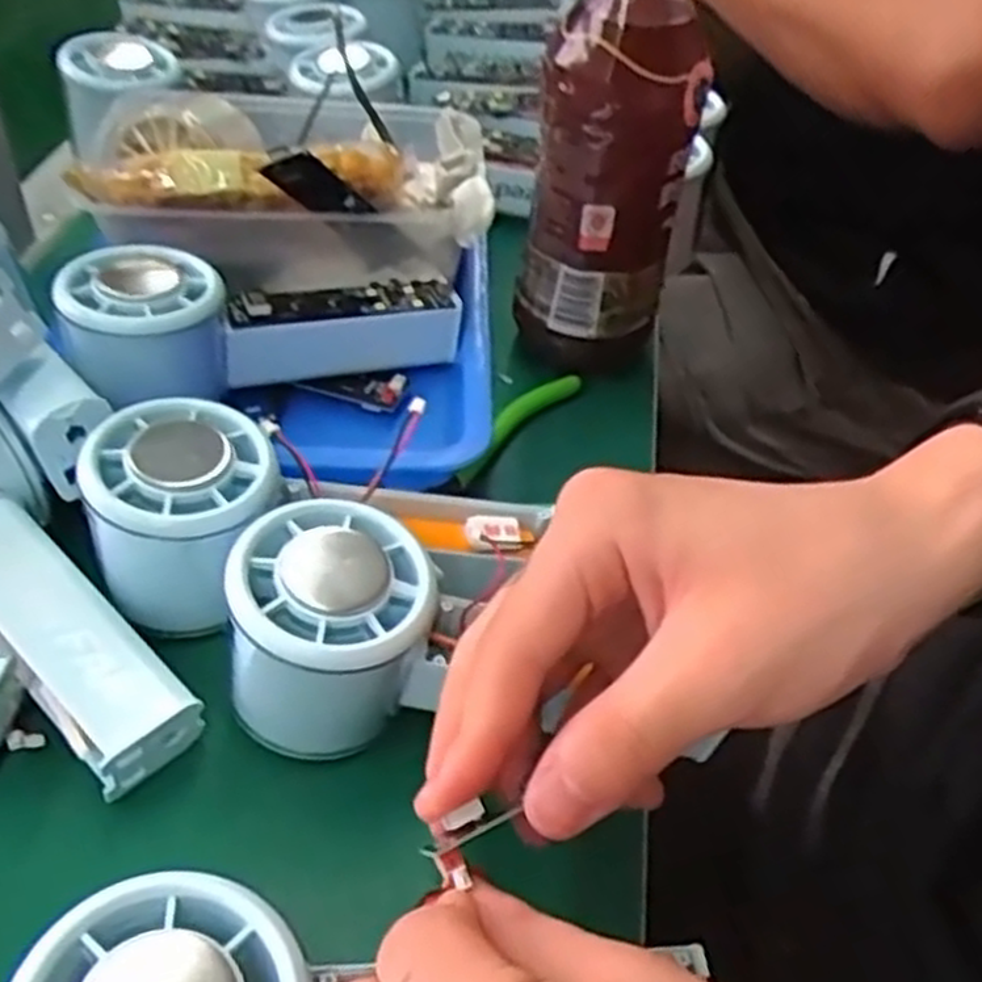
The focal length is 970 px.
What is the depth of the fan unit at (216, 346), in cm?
38.0
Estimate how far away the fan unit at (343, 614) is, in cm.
28.2
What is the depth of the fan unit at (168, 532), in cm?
30.9
